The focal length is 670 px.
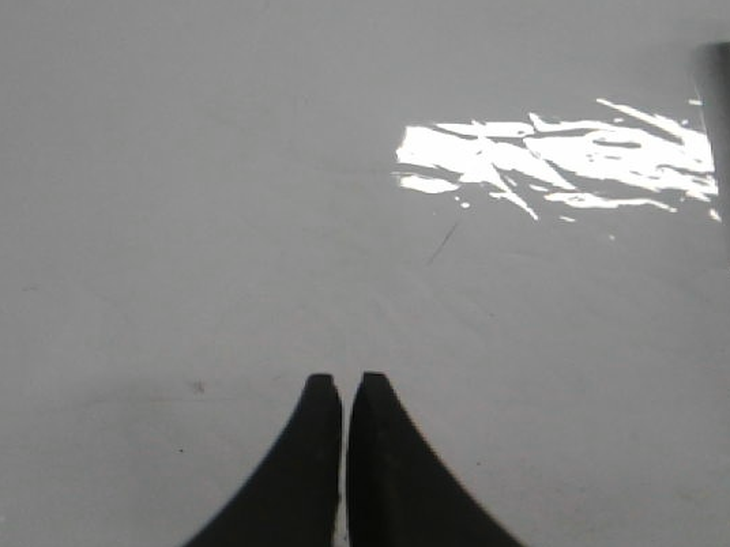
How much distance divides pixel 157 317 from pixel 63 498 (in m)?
0.05

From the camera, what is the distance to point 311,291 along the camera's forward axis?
208 millimetres

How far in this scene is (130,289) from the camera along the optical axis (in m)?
0.20

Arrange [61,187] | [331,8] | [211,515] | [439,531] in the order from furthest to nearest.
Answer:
[331,8] → [61,187] → [211,515] → [439,531]

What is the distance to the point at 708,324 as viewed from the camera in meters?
0.21

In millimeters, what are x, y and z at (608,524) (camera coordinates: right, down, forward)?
(66, 68, 190)

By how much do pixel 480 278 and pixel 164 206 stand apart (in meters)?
0.10

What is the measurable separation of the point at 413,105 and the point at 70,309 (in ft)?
0.42

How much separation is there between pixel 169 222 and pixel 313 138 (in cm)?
5.5

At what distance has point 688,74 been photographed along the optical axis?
0.777ft

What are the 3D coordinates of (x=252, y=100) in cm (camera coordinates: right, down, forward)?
(-3.9, -6.0, 22.8)

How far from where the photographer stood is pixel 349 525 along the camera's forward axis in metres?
0.11

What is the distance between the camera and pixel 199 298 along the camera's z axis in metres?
0.20

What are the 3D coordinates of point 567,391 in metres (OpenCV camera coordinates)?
(0.059, 0.034, 0.201)

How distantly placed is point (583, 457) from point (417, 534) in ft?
0.45

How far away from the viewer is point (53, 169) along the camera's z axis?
217 mm

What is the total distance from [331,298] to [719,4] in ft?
0.59

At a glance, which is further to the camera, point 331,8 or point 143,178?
point 331,8

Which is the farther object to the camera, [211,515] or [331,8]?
[331,8]

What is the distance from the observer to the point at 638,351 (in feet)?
0.68

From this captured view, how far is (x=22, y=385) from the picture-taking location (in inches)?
7.66

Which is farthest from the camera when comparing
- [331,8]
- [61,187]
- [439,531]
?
[331,8]
